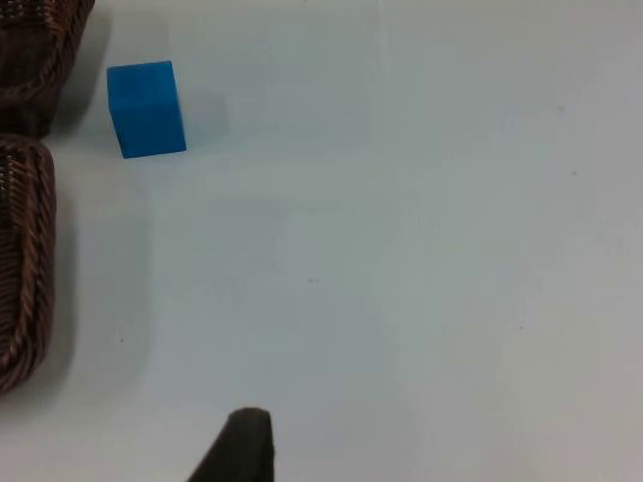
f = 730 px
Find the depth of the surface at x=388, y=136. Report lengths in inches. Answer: It's about 22.8 in away.
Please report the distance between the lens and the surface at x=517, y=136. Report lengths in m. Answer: Close to 0.579 m.
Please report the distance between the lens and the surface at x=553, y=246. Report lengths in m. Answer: Looks like 0.505 m.
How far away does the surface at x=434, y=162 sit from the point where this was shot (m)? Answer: Somewhere near 0.560 m.
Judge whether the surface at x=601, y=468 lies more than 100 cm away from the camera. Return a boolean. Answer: false
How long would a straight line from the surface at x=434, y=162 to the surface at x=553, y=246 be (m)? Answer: I'd say 0.111 m.
